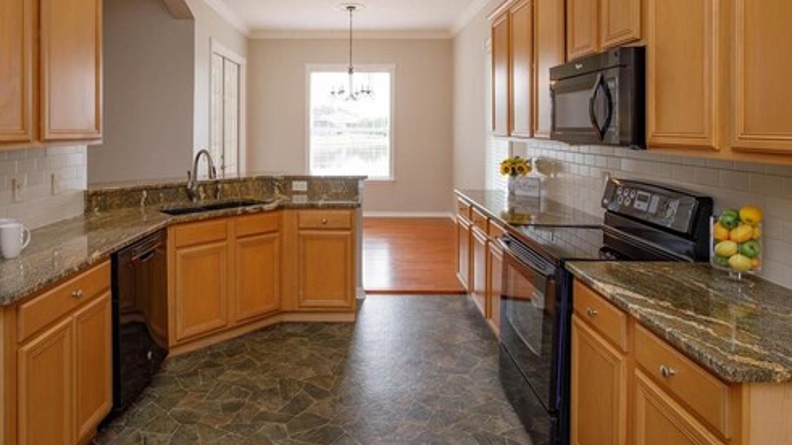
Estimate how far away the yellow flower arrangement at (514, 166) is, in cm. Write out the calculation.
Endpoints: (499, 166), (532, 166)
Physical size ≈ 26.7 cm
Size in the image = 532 - 499 = 33 px
Focal length ≈ 510 px
Distance = focal length * physical size / size in the image = 510 * 26.7 / 33 = 412.6 cm
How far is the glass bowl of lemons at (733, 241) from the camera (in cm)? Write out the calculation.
Endpoints: (736, 208), (736, 277)
Physical size ≈ 25.1 cm
Size in the image = 277 - 208 = 69 px
Distance = focal length * physical size / size in the image = 510 * 25.1 / 69 = 185.5 cm
